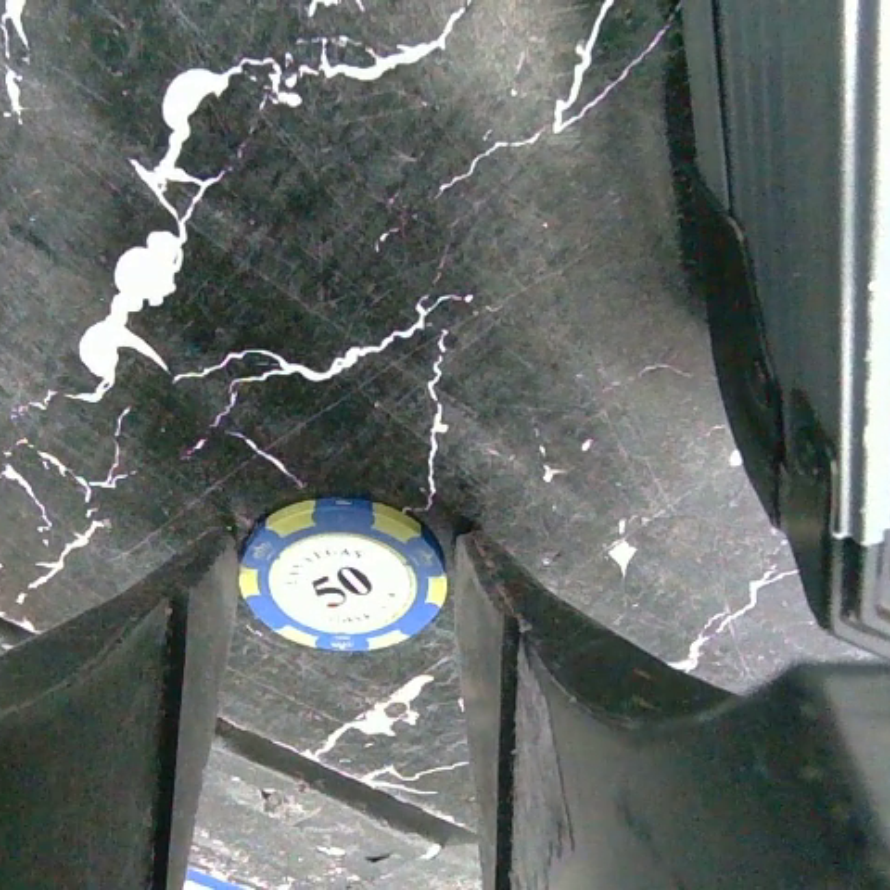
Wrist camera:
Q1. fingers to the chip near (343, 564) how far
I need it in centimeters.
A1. 0.3 cm

